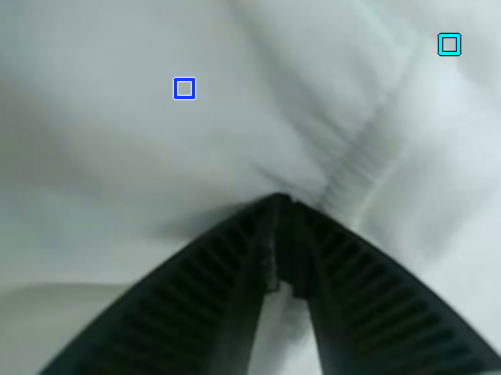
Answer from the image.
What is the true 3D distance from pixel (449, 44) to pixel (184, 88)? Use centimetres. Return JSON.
{"answer_cm": 5.5}

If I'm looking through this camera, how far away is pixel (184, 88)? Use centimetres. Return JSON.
{"answer_cm": 12.1}

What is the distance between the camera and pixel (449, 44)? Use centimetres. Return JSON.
{"answer_cm": 11.9}

